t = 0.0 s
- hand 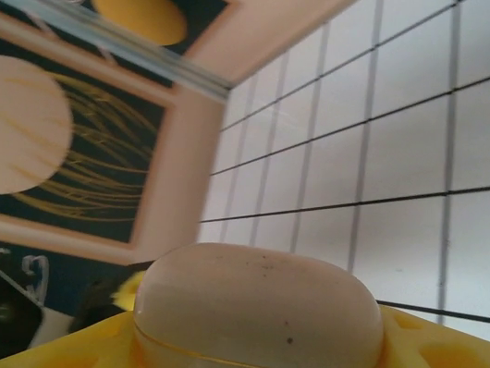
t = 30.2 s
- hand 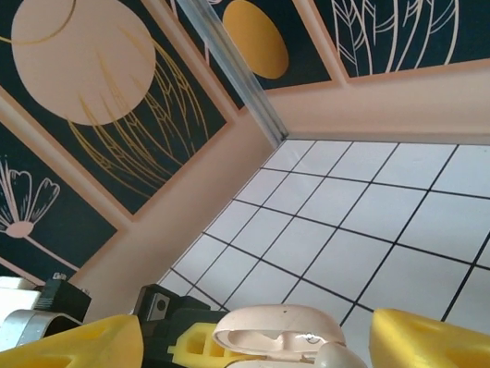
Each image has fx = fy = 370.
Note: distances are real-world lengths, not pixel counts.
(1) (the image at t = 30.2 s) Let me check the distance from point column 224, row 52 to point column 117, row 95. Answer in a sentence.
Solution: The distance from point column 224, row 52 to point column 117, row 95 is 25.7 cm.
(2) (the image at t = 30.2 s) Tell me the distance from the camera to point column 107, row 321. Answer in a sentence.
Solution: The distance between the lens and point column 107, row 321 is 8.3 cm.
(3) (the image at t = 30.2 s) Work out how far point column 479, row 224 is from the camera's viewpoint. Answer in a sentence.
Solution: The estimated depth of point column 479, row 224 from the camera is 43.7 cm.
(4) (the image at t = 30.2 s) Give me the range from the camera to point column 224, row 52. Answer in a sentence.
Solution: In camera coordinates, point column 224, row 52 has a depth of 82.9 cm.
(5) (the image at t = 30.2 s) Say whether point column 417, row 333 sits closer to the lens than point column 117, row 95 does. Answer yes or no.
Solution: yes
